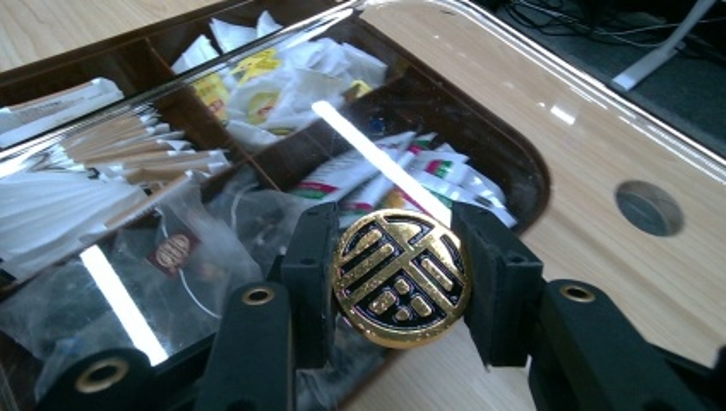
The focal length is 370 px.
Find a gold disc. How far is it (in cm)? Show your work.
Pixel: (401, 278)
Endpoints: (337, 297), (463, 257)
Apparent size = √((463 - 337)² + (297 - 257)²) = 132 px
Physical size ≈ 3.0 cm
Depth = focal length × physical size / apparent size = 370 × 3.0 / 132 = 8.4 cm
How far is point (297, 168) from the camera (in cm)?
22.6
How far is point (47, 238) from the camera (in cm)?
16.8
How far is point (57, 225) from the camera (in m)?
0.172
